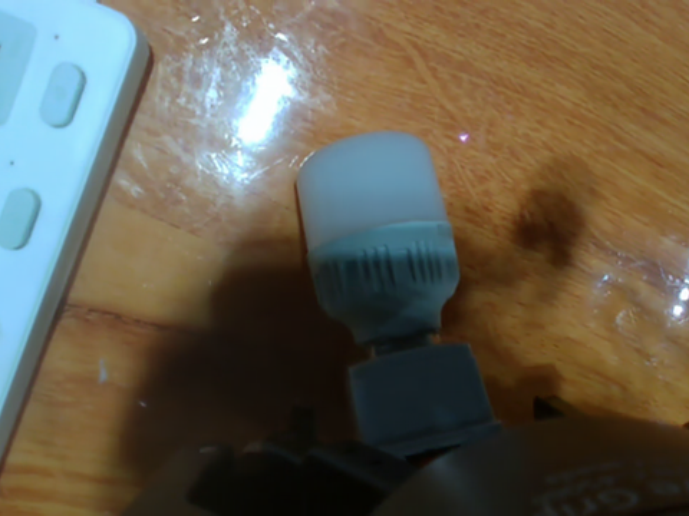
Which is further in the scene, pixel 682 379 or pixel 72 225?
pixel 682 379

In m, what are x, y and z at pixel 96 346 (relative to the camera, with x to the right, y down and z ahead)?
(-0.094, 0.034, 0.243)

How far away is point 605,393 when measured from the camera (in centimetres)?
27.4

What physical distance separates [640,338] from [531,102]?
107 mm

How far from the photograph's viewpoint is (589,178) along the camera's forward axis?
26.2 cm

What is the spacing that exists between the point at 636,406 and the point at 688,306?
46mm

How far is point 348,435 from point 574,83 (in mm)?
163

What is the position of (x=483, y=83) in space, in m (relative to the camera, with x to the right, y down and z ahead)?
(0.053, -0.066, 0.251)

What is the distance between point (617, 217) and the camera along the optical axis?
10.44 inches

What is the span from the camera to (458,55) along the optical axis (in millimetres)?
248

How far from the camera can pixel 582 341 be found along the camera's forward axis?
27.0 cm

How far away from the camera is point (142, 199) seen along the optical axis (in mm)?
238

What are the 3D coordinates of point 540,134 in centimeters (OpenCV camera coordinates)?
(7.6, -4.8, 25.7)

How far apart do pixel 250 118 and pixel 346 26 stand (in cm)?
4.9

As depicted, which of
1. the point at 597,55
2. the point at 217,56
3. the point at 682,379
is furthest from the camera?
the point at 682,379

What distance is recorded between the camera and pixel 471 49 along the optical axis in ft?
0.81

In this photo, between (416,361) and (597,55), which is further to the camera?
(597,55)

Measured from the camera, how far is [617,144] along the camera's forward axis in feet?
0.86

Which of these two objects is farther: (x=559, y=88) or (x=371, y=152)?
(x=559, y=88)

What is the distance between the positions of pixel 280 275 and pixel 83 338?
7.8 centimetres

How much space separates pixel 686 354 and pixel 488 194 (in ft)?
0.36

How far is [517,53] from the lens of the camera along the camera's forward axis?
251mm

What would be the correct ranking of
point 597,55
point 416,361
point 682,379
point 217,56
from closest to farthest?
point 416,361, point 217,56, point 597,55, point 682,379
